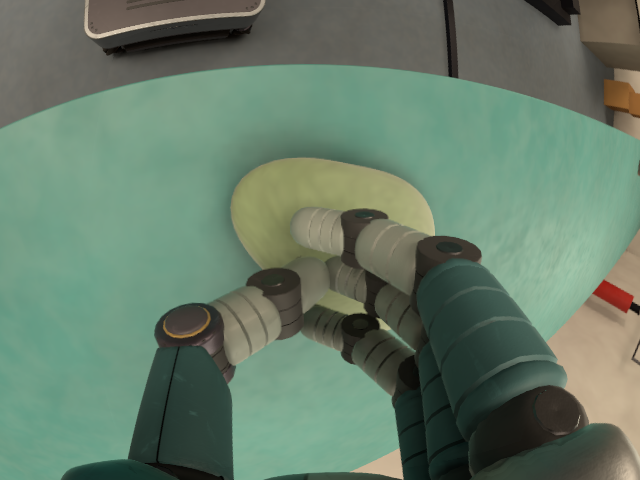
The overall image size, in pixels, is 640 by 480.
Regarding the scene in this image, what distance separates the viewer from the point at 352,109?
268 millimetres

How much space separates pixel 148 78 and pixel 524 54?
2269mm

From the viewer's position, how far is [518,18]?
1330 mm

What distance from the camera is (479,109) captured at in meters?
0.331

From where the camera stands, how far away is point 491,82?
141.9cm

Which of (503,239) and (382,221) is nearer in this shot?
(382,221)

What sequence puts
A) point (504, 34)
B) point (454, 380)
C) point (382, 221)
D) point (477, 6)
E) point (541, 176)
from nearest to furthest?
point (454, 380), point (382, 221), point (541, 176), point (477, 6), point (504, 34)

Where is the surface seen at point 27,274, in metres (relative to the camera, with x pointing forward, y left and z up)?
(0.189, 0.287, -0.034)

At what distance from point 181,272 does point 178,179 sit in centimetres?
8.8

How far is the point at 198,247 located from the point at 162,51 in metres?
0.980

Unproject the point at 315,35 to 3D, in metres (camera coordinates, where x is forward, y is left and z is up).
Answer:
(0.992, 0.018, 0.816)

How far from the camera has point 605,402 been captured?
1114mm

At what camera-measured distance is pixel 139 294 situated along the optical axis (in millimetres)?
248

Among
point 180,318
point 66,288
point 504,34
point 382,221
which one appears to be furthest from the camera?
point 504,34

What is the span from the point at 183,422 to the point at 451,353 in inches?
3.35

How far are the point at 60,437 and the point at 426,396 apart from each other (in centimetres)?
51.5

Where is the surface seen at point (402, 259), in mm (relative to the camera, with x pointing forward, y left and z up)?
(122, -35, -8)

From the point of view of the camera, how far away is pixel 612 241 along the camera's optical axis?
3.262 ft

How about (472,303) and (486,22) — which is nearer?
(472,303)

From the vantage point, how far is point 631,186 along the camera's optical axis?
0.971 metres

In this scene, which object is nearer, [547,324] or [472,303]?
[472,303]

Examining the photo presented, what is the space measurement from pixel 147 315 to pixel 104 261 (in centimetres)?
7.1

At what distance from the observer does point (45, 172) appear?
0.174m
